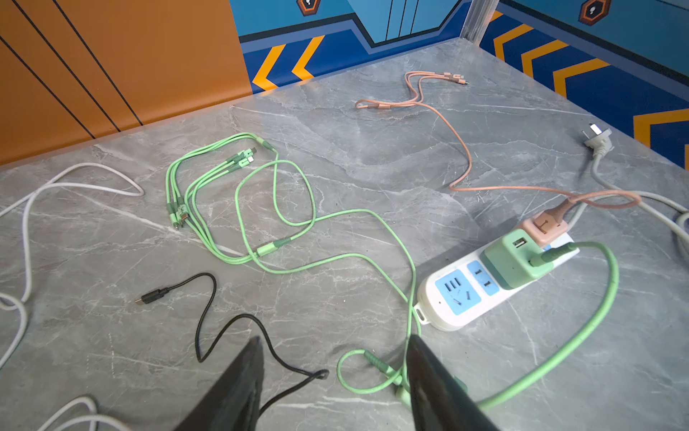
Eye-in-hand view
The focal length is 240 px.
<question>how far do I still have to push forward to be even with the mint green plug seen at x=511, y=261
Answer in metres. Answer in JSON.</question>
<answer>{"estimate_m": 0.114}</answer>
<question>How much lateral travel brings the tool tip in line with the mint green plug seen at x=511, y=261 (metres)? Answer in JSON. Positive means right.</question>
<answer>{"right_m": 0.158}</answer>
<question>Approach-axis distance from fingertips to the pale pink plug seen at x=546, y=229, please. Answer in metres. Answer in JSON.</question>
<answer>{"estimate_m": 0.127}</answer>
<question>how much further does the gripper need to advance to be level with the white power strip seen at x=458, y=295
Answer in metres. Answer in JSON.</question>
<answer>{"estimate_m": 0.115}</answer>
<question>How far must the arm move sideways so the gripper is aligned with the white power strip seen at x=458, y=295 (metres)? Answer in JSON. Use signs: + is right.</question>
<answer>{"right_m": 0.119}</answer>
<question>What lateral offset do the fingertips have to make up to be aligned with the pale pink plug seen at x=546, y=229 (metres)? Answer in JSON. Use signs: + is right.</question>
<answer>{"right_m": 0.191}</answer>
